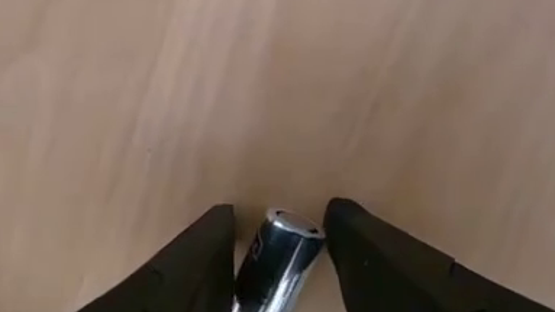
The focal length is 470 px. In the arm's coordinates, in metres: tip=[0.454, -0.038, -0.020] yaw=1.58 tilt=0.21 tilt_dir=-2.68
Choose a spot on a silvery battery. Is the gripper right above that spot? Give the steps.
Silvery battery: at (276, 270)
Where the gripper would land: (293, 227)
Offset right in the image ≈ -0.003 m
Offset up in the image ≈ 0.001 m
Image right, in the arm's axes = (cos(yaw), sin(yaw)) = (cos(1.58), sin(1.58)) = (-0.009, 1.000)
Image up, in the arm's axes = (-sin(yaw), cos(yaw)) = (-1.000, -0.009)
Move = offset right × image right + offset up × image up = -0.003 × (-0.009, 1.000) + 0.001 × (-1.000, -0.009) = (-0.001, -0.003) m
Goal = tip + move = (0.454, -0.038) + (-0.001, -0.003) = (0.453, -0.041) m
Distance to move = √((-0.001)² + (-0.003)²) = 0.003 m
Lined up (within 0.02 m)? 0.003 < 0.02, so yes
